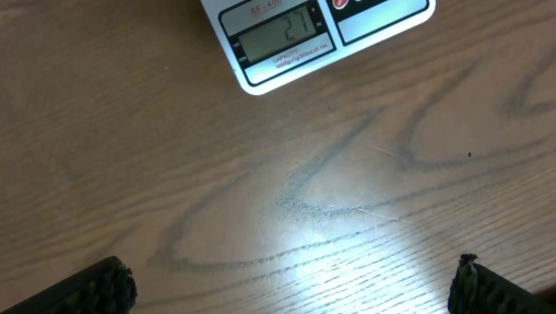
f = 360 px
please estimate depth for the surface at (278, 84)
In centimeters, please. 25.6
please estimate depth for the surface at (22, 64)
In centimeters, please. 27.5
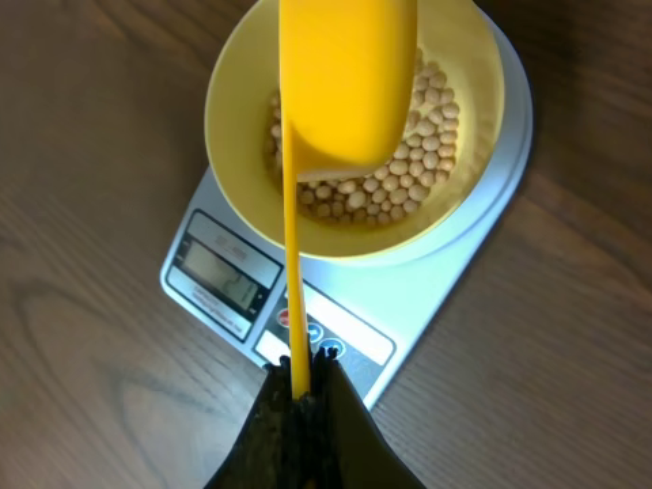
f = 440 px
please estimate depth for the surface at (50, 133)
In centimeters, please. 32.3
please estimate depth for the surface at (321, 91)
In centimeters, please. 9.8
